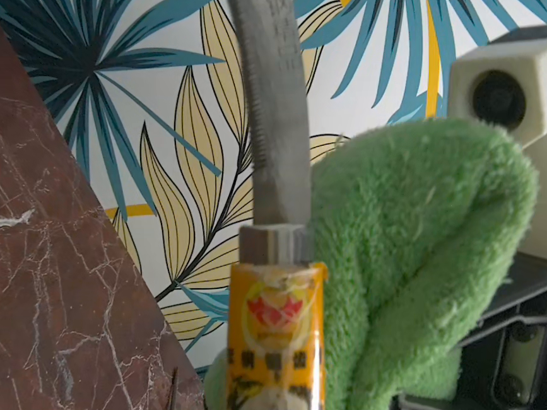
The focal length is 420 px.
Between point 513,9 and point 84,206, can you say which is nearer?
point 84,206

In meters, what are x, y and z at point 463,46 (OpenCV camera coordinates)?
(0.240, -0.185, 0.549)

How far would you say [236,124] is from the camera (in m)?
0.569

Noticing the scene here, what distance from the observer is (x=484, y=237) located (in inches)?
3.70

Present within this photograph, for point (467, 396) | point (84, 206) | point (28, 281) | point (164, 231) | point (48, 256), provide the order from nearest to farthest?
point (467, 396)
point (28, 281)
point (48, 256)
point (84, 206)
point (164, 231)

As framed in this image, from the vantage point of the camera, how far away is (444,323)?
0.094 m

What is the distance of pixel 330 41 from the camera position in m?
0.542

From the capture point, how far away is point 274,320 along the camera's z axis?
6.6 centimetres

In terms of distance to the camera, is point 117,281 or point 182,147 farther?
point 182,147

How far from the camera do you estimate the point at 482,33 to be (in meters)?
0.544

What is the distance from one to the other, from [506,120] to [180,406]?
0.499 m

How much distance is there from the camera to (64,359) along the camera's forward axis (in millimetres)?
356

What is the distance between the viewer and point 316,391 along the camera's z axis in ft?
0.226

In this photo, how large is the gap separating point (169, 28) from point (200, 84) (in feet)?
0.231

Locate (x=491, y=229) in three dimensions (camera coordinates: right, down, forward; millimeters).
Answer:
(48, 5, 94)

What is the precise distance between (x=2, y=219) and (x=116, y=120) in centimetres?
24.0

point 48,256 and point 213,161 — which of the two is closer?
point 48,256

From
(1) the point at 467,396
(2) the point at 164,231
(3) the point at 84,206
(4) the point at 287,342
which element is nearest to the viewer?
(4) the point at 287,342

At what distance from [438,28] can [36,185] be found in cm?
49.1

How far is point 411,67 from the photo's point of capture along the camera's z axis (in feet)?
1.815

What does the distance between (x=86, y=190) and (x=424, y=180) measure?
0.479 m

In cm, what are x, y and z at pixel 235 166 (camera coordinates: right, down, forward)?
(-5.3, -4.8, 58.6)

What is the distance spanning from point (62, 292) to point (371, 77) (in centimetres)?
42.8
